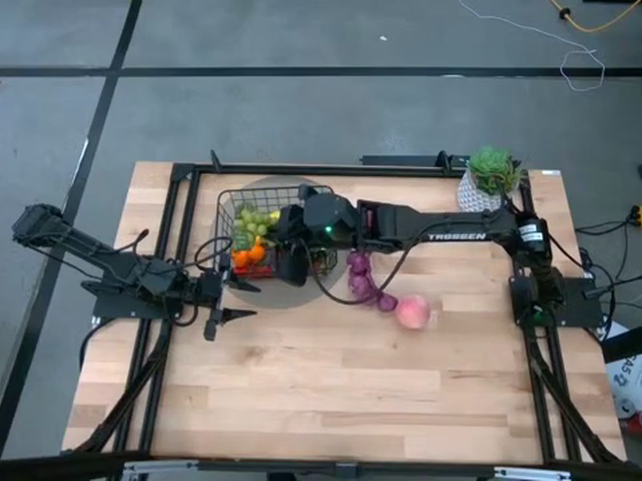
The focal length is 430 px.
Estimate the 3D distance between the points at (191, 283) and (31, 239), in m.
0.33
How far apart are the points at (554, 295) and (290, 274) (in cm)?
56.2
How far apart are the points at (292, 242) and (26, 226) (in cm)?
57.8
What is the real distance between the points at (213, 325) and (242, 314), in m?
0.07
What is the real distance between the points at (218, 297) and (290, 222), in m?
0.29
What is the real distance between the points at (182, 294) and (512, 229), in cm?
63.4
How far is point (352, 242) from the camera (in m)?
0.71
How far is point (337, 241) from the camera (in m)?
0.72
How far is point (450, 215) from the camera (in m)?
0.69
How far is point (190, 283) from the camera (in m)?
0.87
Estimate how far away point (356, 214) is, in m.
0.68
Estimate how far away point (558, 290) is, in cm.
88.6
